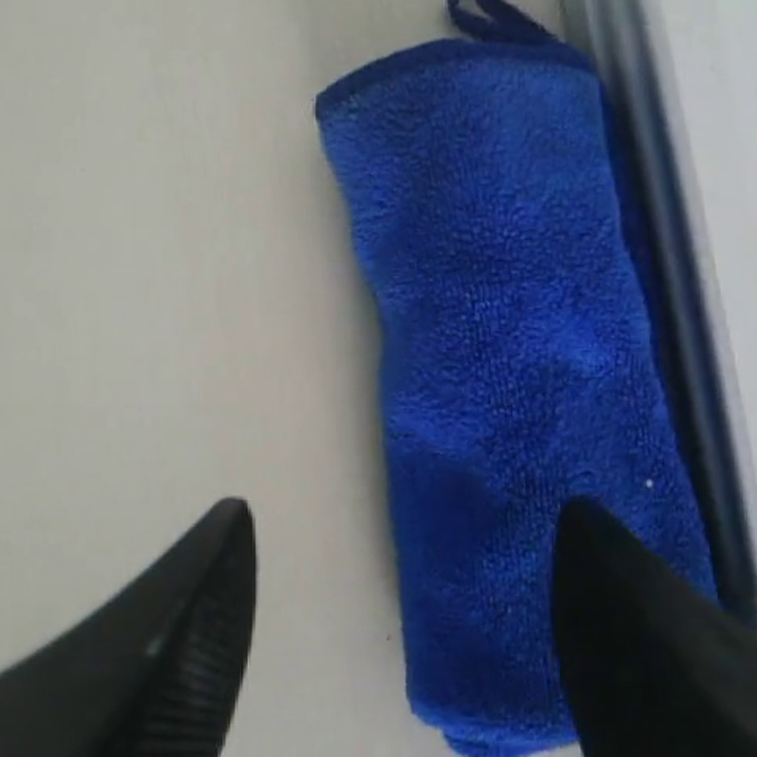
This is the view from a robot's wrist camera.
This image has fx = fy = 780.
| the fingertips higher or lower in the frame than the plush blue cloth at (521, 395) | lower |
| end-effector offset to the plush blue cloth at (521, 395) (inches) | right: 0.9, up: 0.3 and forward: 1.6 |
